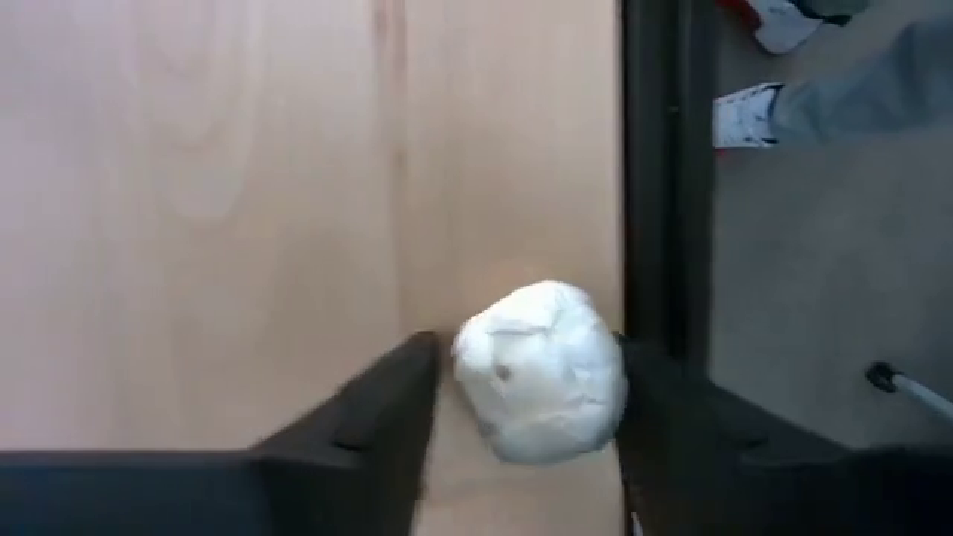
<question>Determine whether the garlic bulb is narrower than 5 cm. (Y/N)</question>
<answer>Y</answer>
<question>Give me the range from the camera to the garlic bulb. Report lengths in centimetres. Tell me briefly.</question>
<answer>8.8 cm, roughly.</answer>
